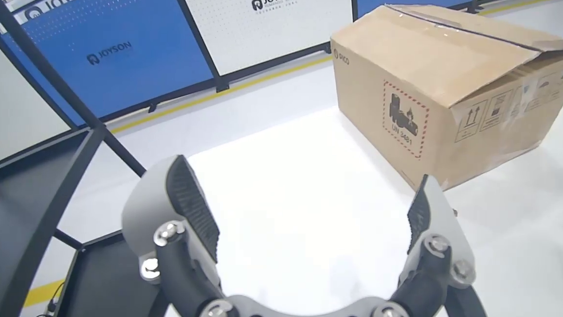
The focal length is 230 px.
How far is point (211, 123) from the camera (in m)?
1.914
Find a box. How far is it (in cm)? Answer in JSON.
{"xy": [454, 101], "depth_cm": 22.8}
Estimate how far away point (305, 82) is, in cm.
208.4
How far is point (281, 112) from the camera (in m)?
1.810
